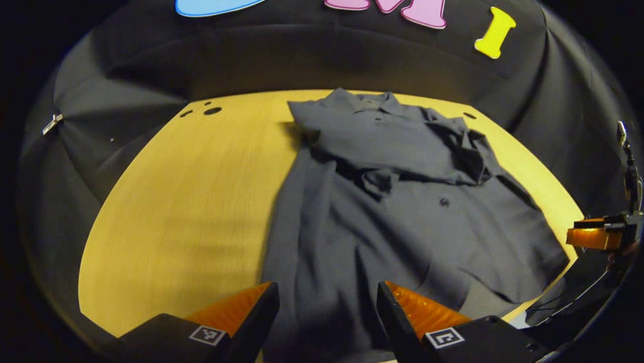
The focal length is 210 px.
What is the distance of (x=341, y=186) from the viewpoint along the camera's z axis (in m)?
0.250

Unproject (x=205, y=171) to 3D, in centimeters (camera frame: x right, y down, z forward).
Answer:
(-19.0, -2.1, 30.7)

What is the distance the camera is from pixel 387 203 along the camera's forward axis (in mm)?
229

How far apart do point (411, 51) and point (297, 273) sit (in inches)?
26.92

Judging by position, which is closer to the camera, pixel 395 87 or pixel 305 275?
pixel 305 275

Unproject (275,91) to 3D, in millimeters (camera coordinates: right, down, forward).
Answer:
(-148, -325, 606)

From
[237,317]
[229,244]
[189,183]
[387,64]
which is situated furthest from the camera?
[387,64]

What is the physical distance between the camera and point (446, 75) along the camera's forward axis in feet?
1.798

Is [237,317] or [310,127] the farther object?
[310,127]

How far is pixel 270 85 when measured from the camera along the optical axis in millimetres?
587

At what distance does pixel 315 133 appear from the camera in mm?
300

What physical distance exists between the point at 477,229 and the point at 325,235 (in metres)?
0.190

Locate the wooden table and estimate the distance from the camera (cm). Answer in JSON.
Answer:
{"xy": [186, 201], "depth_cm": 25.6}

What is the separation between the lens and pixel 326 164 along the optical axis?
280 millimetres

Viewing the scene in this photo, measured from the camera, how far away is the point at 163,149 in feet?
1.217

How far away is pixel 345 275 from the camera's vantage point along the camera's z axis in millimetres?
171

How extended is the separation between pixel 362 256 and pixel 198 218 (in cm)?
20.5

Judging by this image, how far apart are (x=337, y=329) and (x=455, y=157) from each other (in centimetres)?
32.2

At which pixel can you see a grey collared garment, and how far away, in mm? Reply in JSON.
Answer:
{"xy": [397, 215], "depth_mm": 217}
